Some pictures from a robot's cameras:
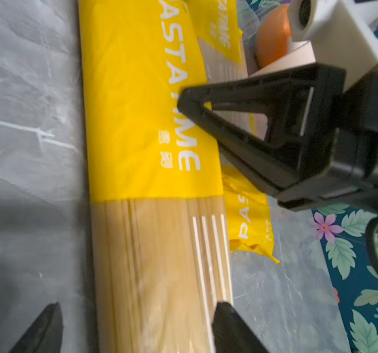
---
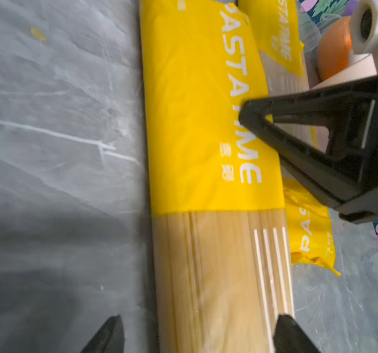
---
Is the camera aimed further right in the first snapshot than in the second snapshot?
yes
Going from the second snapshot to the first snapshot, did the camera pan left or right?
right
